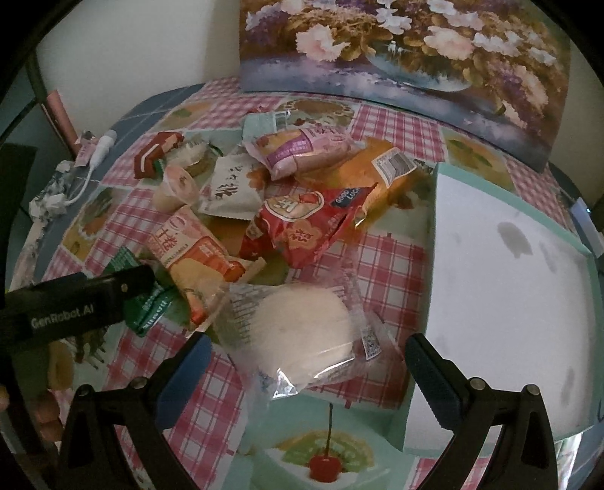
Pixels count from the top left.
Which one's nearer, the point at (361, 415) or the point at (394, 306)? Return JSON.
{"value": "point at (361, 415)"}
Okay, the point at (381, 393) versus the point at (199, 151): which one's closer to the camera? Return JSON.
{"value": "point at (381, 393)"}
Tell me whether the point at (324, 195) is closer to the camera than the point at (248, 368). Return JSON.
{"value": false}
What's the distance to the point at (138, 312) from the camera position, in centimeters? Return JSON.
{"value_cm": 13.2}
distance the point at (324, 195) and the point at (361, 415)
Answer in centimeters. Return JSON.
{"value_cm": 13.9}
